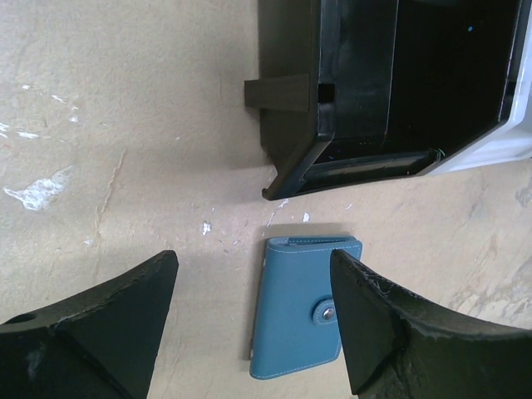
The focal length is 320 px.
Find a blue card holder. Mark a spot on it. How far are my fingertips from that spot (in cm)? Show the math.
Where the fingertips would meet: at (252, 256), depth ≈ 14.8 cm
Blue card holder: at (296, 337), depth ≈ 23.4 cm
Ahead = object depth − fingertip depth = 23.4 − 14.8 = 8.6 cm
Right of the fingertips ≈ 2.7 cm
Down from the fingertips ≈ 7.3 cm
Total distance = √(ahead² + right² + down²) = √(8.6² + 2.7² + 7.3²) = 11.6 cm
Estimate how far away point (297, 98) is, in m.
0.13
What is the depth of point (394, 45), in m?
0.21
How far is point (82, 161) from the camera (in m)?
0.16
